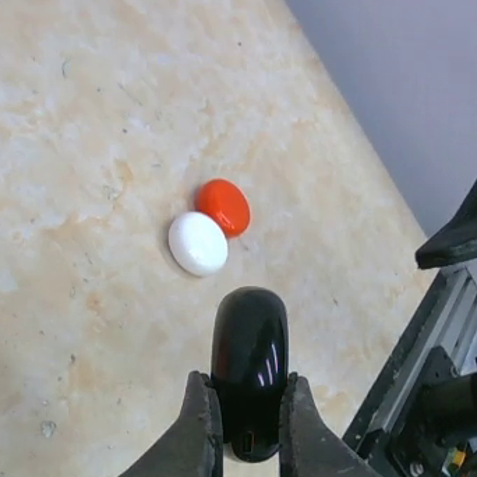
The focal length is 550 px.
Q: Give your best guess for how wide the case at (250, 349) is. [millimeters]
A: 19 millimeters
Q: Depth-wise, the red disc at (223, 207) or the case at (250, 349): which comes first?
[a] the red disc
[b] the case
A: [b]
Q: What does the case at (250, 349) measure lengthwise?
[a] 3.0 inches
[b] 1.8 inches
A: [b]
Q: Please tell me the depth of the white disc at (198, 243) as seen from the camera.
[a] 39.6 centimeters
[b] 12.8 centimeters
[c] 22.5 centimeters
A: [a]
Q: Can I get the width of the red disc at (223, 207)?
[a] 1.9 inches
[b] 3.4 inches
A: [a]
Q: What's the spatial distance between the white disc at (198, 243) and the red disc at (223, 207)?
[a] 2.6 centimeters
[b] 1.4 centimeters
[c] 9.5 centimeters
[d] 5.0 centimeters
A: [d]
